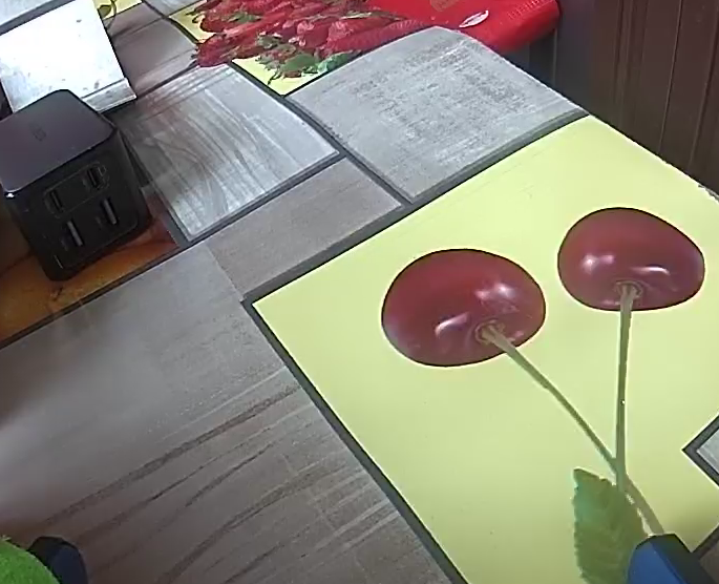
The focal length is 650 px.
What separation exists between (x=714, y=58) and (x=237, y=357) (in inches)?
10.54

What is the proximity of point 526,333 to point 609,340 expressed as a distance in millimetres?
20

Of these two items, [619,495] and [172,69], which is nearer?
[619,495]

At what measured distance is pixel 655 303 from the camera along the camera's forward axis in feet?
0.484

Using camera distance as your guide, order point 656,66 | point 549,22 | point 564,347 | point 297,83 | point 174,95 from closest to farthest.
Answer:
point 564,347
point 297,83
point 174,95
point 656,66
point 549,22

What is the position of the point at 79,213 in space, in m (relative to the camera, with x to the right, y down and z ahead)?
(-0.086, -0.025, 0.187)

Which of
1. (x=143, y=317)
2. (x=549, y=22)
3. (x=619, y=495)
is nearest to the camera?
(x=619, y=495)

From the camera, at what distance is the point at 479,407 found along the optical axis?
0.138m

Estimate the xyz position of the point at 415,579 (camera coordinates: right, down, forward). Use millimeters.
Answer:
(11, 54, 114)

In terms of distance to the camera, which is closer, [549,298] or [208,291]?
[549,298]

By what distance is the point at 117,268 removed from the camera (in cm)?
19.5

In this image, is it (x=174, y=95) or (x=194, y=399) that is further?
(x=174, y=95)

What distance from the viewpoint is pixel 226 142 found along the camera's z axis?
231 millimetres

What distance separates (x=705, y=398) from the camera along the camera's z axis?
127 mm

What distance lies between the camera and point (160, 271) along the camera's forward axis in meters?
0.190

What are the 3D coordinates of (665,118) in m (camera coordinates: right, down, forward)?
(0.165, -0.097, 0.317)

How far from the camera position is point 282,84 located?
24.8 centimetres

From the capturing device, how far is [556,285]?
0.158 meters

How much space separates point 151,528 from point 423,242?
0.335ft

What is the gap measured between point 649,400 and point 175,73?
0.248 m

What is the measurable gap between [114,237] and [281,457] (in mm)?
103

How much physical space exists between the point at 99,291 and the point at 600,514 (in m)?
0.153

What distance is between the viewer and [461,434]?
0.134 meters
